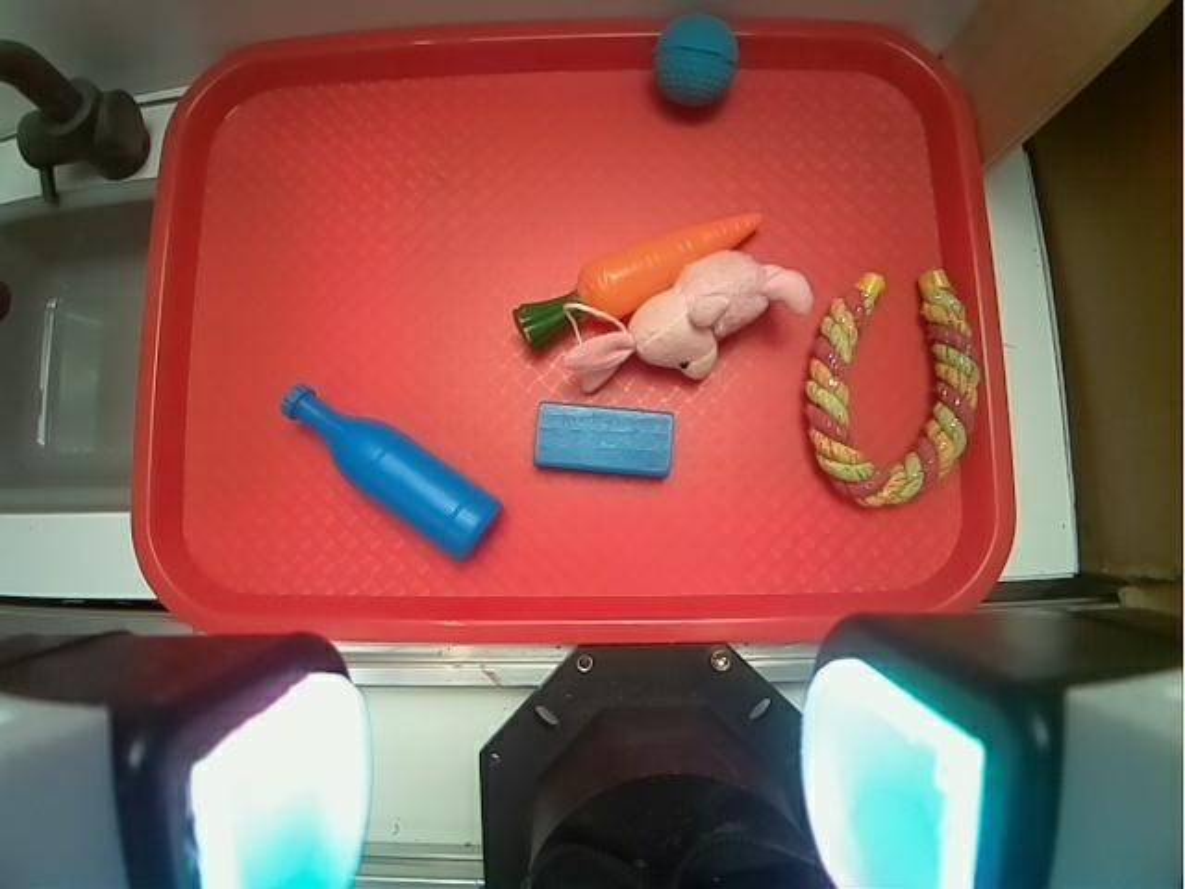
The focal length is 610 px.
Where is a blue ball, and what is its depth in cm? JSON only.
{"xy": [695, 58], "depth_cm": 30.7}
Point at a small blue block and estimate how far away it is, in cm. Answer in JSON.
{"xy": [606, 438], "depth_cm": 30.8}
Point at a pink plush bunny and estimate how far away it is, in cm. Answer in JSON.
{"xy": [695, 315], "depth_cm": 29.1}
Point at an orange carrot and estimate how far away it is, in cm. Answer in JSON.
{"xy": [658, 271], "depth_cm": 30.4}
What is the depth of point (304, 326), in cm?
32.8
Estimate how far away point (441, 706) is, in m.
0.318
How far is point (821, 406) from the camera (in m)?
0.307
